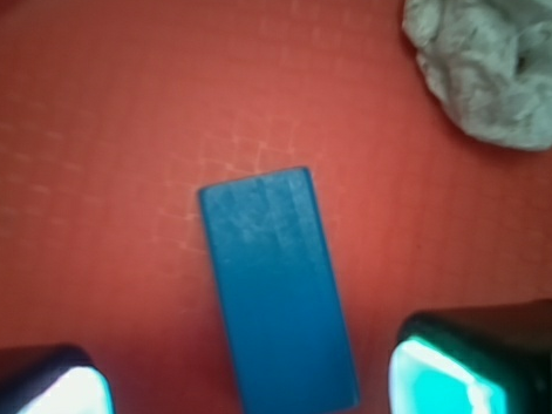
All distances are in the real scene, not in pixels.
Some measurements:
From the point at (361, 273), how far is the point at (229, 311)? No need to be exact. 41 mm
Which has the larger distance to the camera, the point at (229, 311) or the point at (522, 215)? The point at (522, 215)
Tell me the distance from the viewpoint to the point at (130, 82). No need to be exact. 112 mm
At what distance from the camera does the point at (232, 143) appear? No need to be exact. 113 mm
the depth at the point at (361, 273)? No need to be exact. 111 mm
